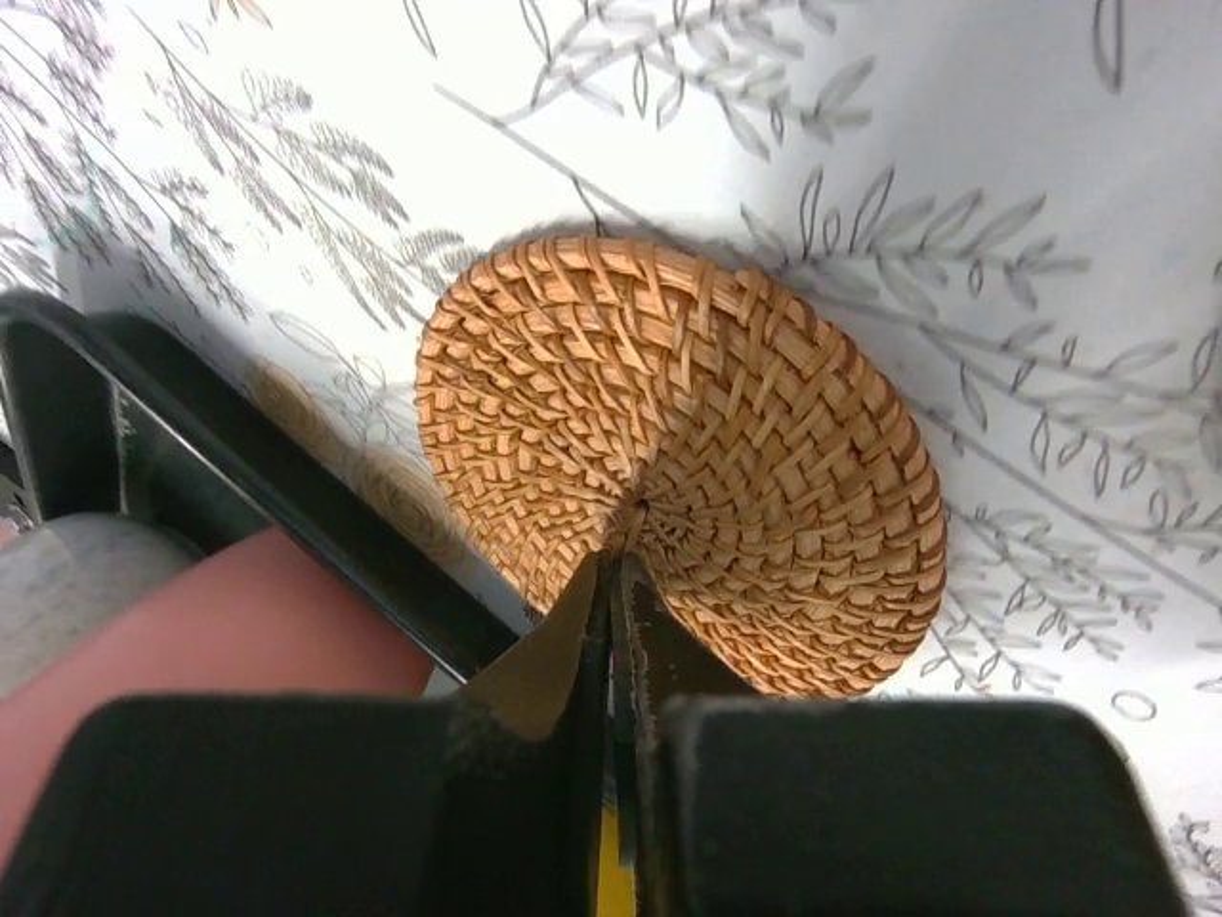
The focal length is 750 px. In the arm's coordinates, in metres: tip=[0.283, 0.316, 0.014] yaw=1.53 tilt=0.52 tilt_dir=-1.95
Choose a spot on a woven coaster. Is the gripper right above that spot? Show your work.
Woven coaster: pixel (646, 400)
Spot straight below the gripper: (632, 535)
Gap right in the picture ≈ 0.005 m
Gap up in the picture ≈ 0.038 m
Picture right, in the arm's axes = (cos(yaw), sin(yaw)) = (cos(1.53), sin(1.53)) = (0.041, 0.999)
Picture up, in the arm's axes = (-sin(yaw), cos(yaw)) = (-0.999, 0.041)
Move = gap right × picture right + gap up × picture up = 0.005 × (0.041, 0.999) + 0.038 × (-0.999, 0.041) = (-0.038, 0.007) m
Goal = tip + move = (0.283, 0.316) + (-0.038, 0.007) = (0.245, 0.323) m
Length of the move = √((-0.038)² + 0.007²) = 0.039 m
Lined up (within 0.02 m)? 0.039 ≥ 0.02, so no
